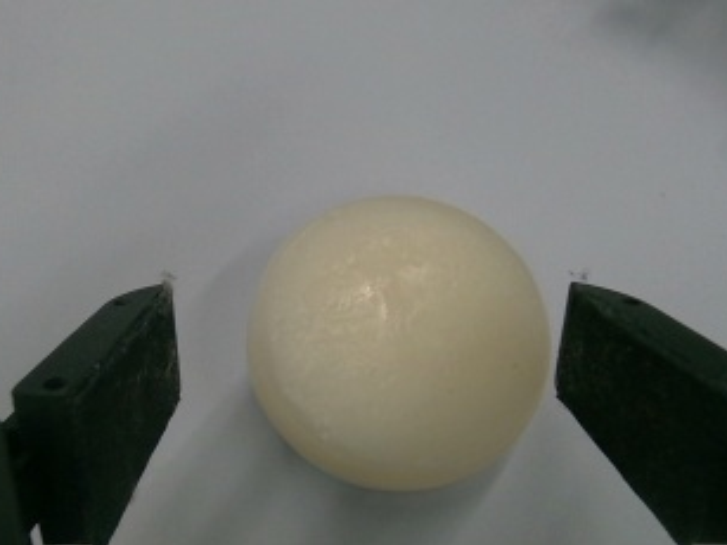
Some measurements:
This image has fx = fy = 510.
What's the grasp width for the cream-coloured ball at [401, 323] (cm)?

approx. 6.1 centimeters

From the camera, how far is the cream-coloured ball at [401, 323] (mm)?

approx. 104 millimeters

